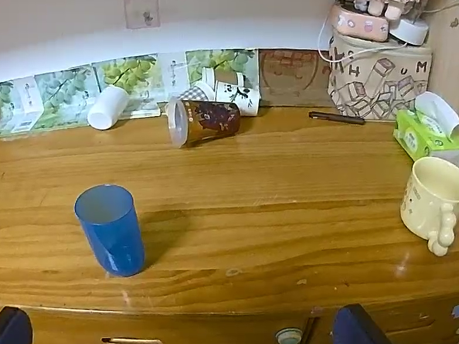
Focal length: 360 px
Q1. Pushing the cream mug over toward the blue plastic cup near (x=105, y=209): left or right, camera view?
A1. left

Q2. Suppose a straight sweep across the picture passes the blue plastic cup and then the cream mug. Does it end on the left or right side?
A2. right

